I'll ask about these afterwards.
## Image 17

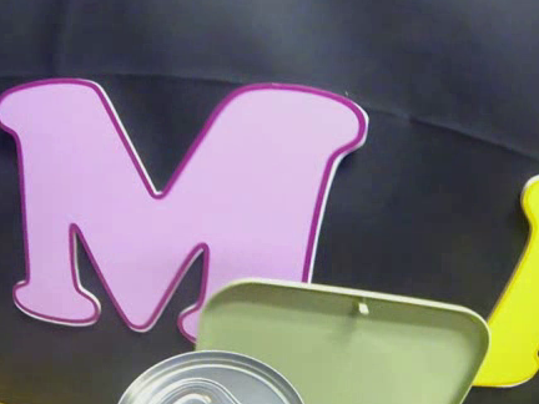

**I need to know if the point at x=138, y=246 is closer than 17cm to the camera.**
no

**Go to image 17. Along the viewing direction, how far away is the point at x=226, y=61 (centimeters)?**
32.2cm

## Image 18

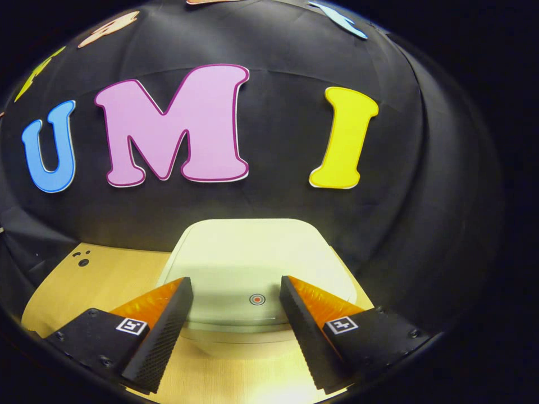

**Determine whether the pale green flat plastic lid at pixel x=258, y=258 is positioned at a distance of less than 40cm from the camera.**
yes

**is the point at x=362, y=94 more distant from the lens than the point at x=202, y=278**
yes

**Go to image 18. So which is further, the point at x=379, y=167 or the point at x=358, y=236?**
the point at x=358, y=236

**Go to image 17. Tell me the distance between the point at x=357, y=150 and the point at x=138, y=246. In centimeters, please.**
22.1cm

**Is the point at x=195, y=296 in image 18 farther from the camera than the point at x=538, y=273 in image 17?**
no

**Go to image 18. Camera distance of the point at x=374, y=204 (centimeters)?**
53.2cm

